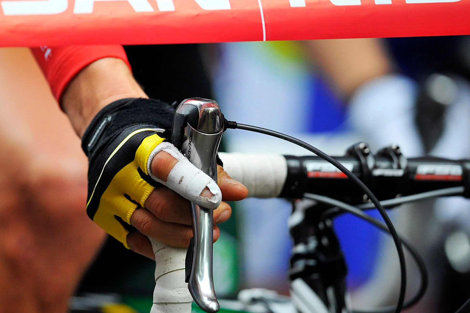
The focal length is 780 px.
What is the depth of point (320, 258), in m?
0.765
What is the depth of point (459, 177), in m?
0.723
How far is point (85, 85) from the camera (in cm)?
73.1
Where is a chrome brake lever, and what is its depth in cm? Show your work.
Location: (203, 155)
Endpoints: (198, 98), (204, 310)
Apparent span = √((204 − 198)² + (310 − 98)²) = 212 px
True span ≈ 14.3 cm
Depth = focal length × true span / apparent span = 780 × 14.3 / 212 = 52.6 cm
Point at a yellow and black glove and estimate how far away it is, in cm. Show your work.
Location: (132, 160)
Endpoints: (127, 246), (130, 99)
Apparent span = √((130 − 127)² + (246 − 99)²) = 147 px
True span ≈ 11.1 cm
Depth = focal length × true span / apparent span = 780 × 11.1 / 147 = 58.9 cm
